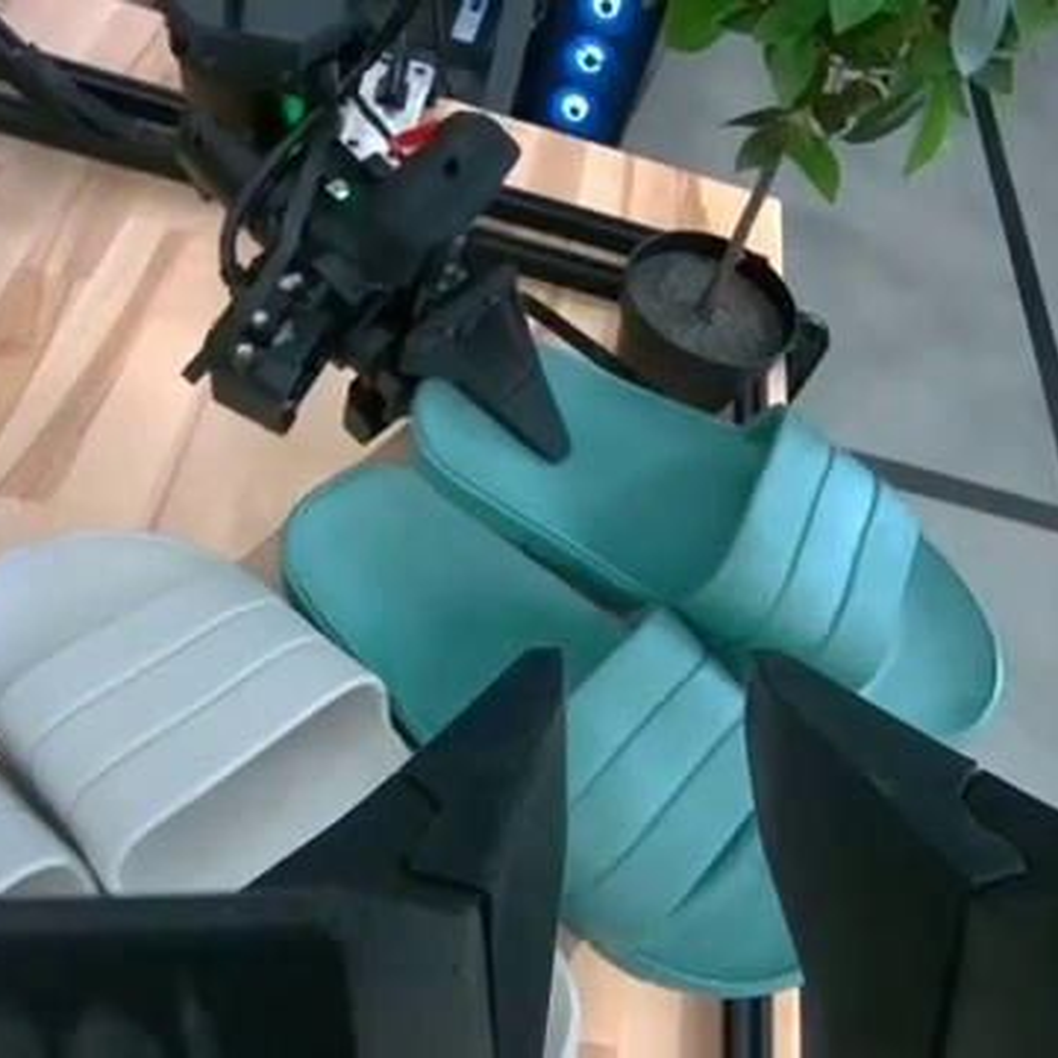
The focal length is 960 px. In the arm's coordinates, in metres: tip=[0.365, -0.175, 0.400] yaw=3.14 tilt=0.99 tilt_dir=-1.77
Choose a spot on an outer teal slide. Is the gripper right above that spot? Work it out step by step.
Outer teal slide: at (680, 504)
Spot straight below the gripper: (363, 1054)
Error right in the image ≈ 0.088 m
Error up in the image ≈ 0.186 m
Image right, in the arm's axes = (cos(yaw), sin(yaw)) = (cos(3.14), sin(3.14)) = (-1.000, 0.002)
Image up, in the arm's axes = (-sin(yaw), cos(yaw)) = (-0.002, -1.000)
Move = error right × image right + error up × image up = 0.088 × (-1.000, 0.002) + 0.186 × (-0.002, -1.000) = (-0.088, -0.186) m
New position = tip + move = (0.365, -0.175) + (-0.088, -0.186) = (0.277, -0.361) m
Distance to move = √((-0.088)² + (-0.186)²) = 0.206 m
Lined up (within 0.02 m)? 0.206 ≥ 0.02, so no
